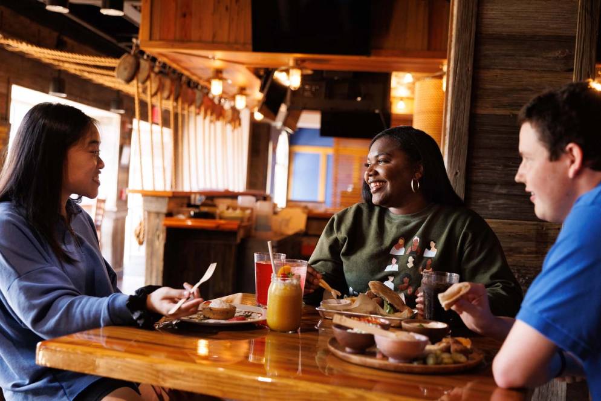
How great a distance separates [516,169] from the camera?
9.30ft

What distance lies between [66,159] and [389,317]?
1.12m

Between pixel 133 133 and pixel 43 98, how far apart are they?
10.5 feet

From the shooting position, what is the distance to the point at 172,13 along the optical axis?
6.07m

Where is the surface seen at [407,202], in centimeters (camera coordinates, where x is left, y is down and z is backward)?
(-42, 1, -237)

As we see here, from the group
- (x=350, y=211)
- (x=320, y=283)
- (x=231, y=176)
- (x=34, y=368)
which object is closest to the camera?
(x=34, y=368)

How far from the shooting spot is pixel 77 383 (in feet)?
5.32

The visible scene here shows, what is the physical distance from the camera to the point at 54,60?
761 cm

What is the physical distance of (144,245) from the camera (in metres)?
12.0

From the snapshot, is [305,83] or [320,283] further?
[305,83]

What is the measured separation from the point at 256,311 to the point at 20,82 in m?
6.44

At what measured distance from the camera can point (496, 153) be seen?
2861 millimetres

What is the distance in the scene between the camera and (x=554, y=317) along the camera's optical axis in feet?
3.67

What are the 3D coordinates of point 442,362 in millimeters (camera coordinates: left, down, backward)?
(-313, 358, -1326)

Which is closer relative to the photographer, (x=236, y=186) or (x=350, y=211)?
(x=350, y=211)

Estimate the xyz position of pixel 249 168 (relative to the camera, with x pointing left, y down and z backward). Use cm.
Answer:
(126, -79, -1480)

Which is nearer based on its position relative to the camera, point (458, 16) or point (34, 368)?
point (34, 368)

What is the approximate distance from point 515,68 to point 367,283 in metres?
1.35

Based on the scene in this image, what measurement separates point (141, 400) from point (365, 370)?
0.73m

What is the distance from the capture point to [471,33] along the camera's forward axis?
2.84 m

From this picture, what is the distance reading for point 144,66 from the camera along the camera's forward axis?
6617mm

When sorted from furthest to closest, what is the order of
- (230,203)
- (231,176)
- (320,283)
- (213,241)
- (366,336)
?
(231,176), (230,203), (213,241), (320,283), (366,336)

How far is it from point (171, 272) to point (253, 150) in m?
9.37
